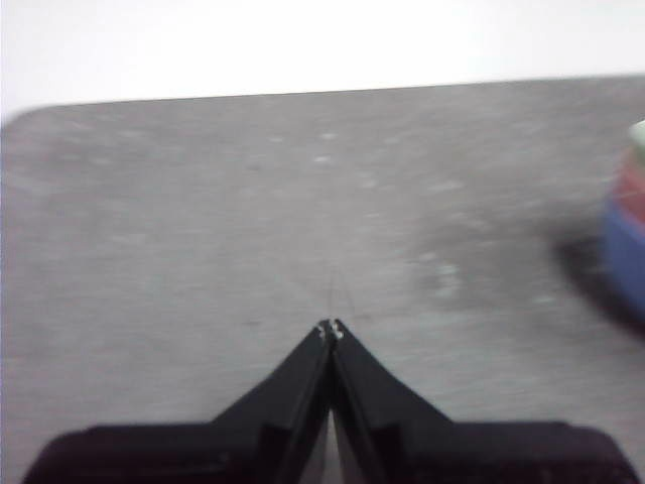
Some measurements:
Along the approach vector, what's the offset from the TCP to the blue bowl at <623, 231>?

Approx. 13.9 centimetres.

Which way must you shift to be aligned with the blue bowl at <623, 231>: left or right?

For the blue bowl at <623, 231>, it's right.

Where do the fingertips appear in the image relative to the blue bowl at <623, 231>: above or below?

In the image, the fingertips are below the blue bowl at <623, 231>.

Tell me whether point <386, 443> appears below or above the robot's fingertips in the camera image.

In the camera image, point <386, 443> is below the robot's fingertips.

